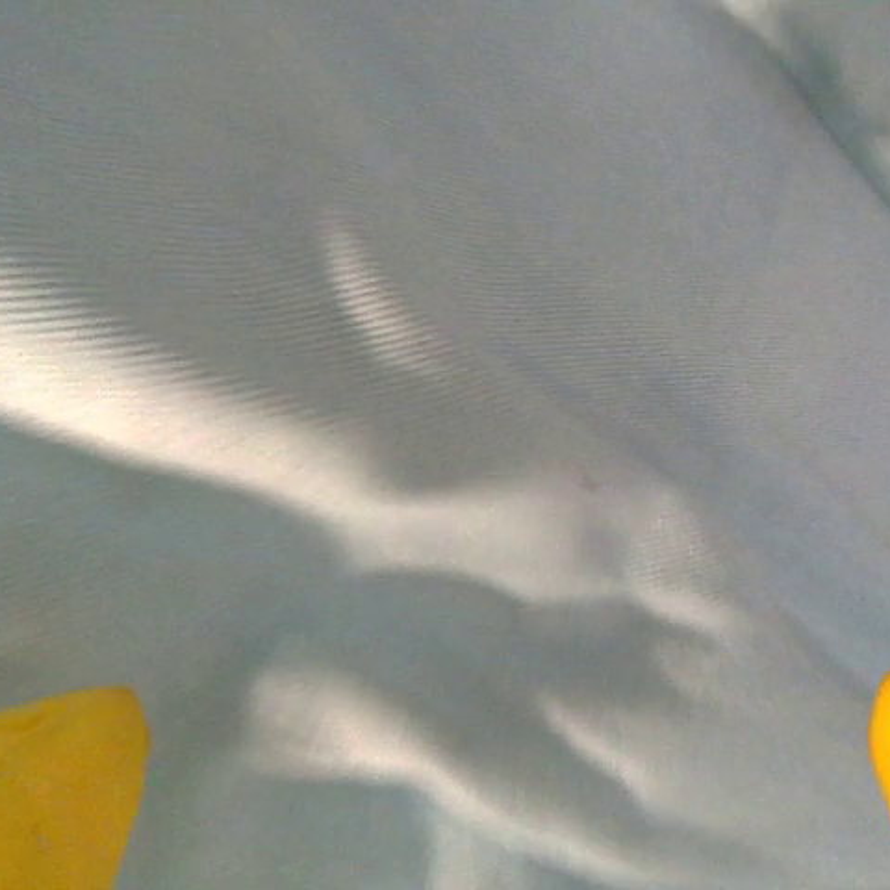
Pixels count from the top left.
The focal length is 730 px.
**With a tolerance of 0.02 meters, is the gripper pointed at the pale fabric at [501, 403]?**
yep

**How far forward must the end effector still travel before its fingertips draw even with the pale fabric at [501, 403] (metres)? Leave out the unit.**
0.085

